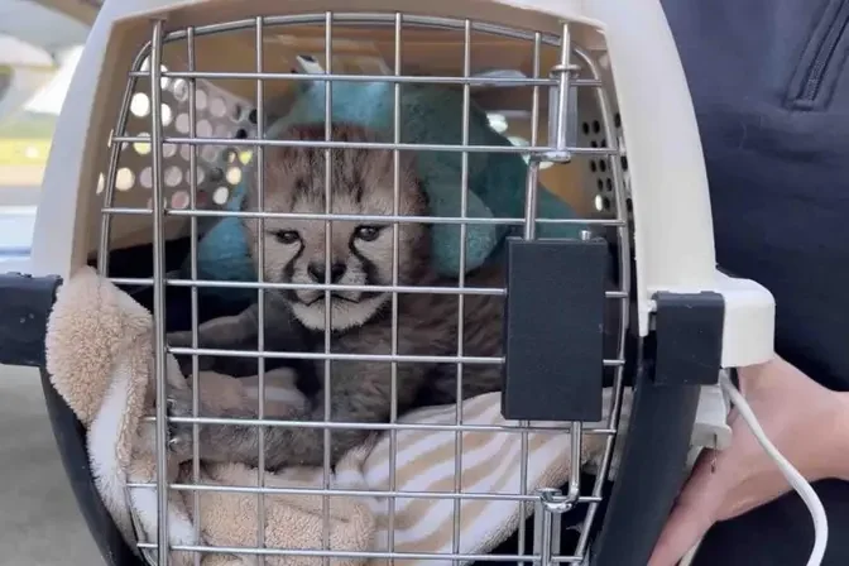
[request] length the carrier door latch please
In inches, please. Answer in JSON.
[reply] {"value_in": 3.1}
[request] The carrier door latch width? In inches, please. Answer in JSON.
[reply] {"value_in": 1.7}
